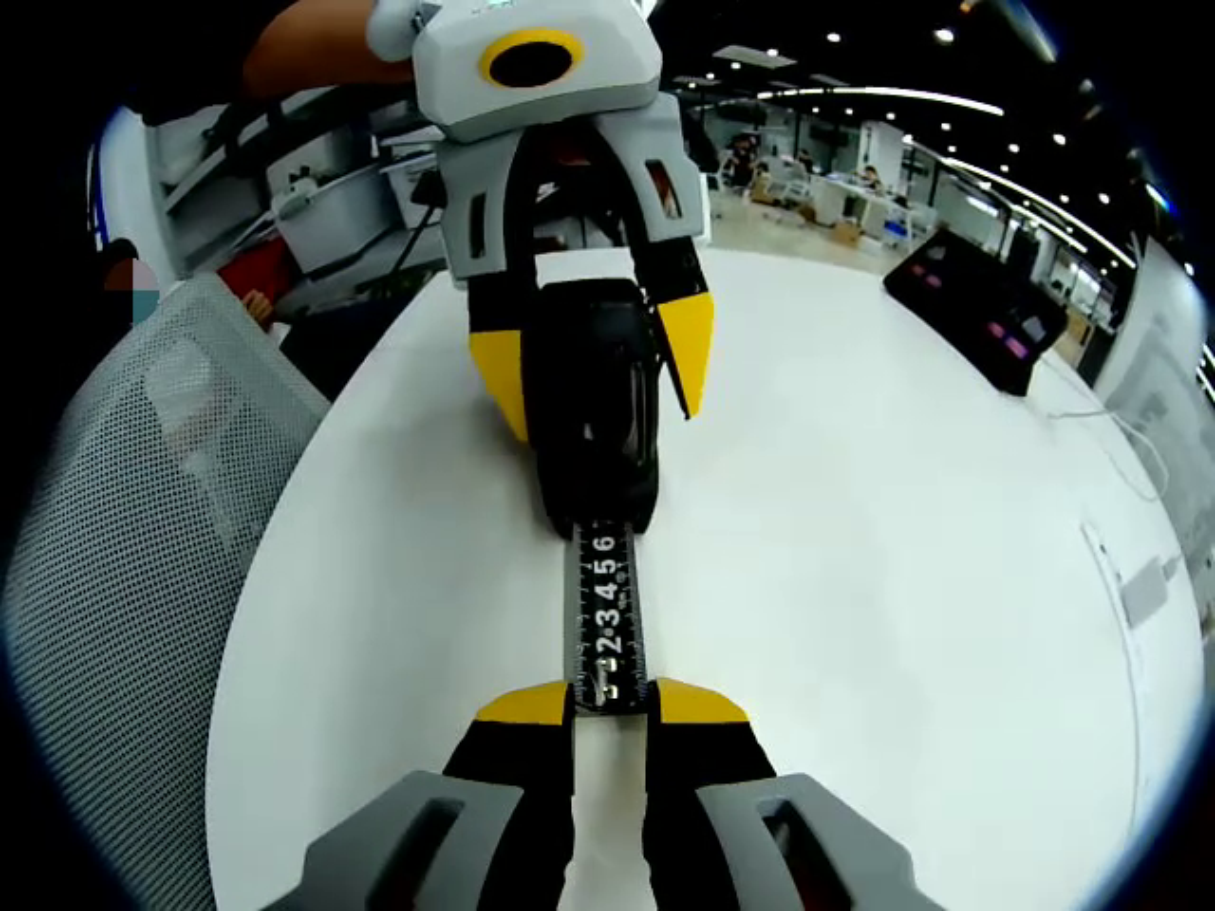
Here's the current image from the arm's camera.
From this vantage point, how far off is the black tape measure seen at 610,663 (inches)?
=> 4.7 inches.
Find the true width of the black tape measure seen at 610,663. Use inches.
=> 0.8 inches.
